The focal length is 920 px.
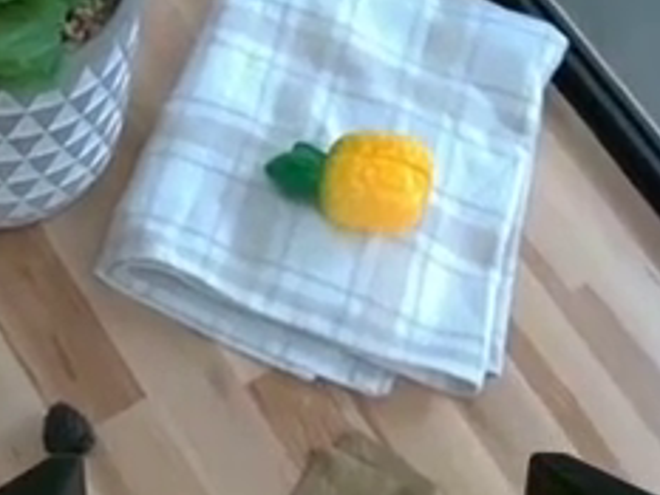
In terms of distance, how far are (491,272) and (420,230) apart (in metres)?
0.045

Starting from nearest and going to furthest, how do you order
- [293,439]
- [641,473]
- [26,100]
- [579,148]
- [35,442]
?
1. [26,100]
2. [35,442]
3. [293,439]
4. [641,473]
5. [579,148]

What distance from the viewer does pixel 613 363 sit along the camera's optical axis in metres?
0.516

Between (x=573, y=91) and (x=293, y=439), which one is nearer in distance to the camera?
(x=293, y=439)

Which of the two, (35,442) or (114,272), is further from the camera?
(114,272)

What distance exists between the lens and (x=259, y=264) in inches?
17.95

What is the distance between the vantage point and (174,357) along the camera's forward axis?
1.455ft

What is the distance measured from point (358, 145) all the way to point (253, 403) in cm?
13.5

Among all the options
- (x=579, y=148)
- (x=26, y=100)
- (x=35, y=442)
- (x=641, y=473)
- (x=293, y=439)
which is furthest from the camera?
(x=579, y=148)

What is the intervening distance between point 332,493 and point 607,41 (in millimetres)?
1626

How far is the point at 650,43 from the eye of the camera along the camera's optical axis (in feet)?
6.277

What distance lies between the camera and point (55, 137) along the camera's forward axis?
1.262 feet

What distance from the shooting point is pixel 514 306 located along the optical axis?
513 millimetres

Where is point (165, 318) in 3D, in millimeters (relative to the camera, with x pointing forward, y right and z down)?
(451, -82, 35)

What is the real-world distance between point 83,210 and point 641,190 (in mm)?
328

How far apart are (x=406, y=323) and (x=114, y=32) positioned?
20.2 cm

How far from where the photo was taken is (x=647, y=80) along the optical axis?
186.5 centimetres

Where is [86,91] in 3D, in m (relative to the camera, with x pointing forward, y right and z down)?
(0.371, -0.099, -0.063)

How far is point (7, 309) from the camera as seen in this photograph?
42.9cm

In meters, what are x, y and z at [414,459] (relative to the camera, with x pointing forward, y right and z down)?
(0.457, 0.042, 0.106)

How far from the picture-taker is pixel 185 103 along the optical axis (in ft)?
1.580

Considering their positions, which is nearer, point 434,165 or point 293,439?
point 293,439

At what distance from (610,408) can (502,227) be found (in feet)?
0.369
